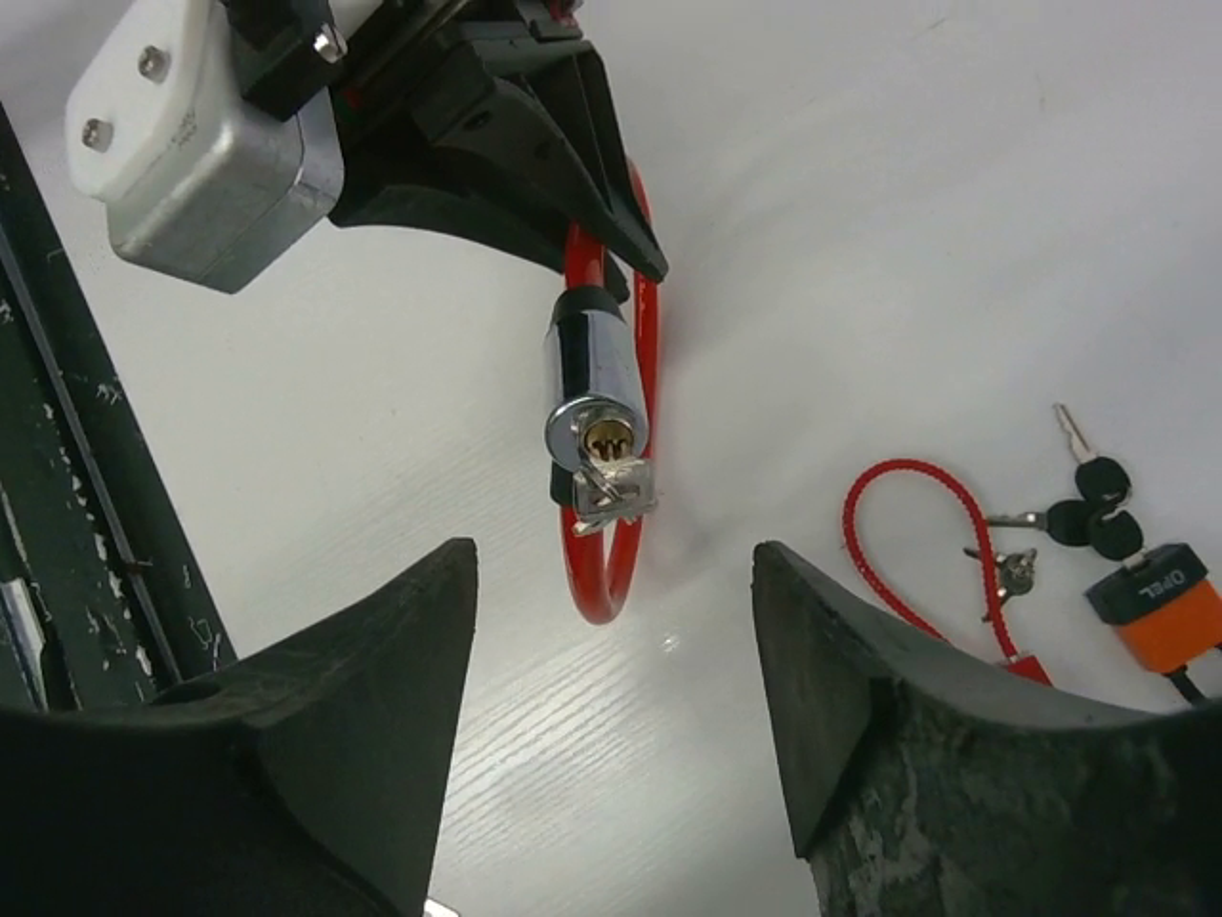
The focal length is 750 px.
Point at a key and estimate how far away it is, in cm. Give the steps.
Position in the image: (1066, 520)
Endpoints: (990, 523), (1087, 523)
Size in the image = 1087 − 990 = 97 px
True size ≈ 4.3 cm
Depth = focal length × true size / size in the image = 750 × 4.3 / 97 = 33.2 cm
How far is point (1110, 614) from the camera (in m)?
0.325
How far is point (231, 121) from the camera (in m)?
0.120
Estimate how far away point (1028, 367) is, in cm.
36.9
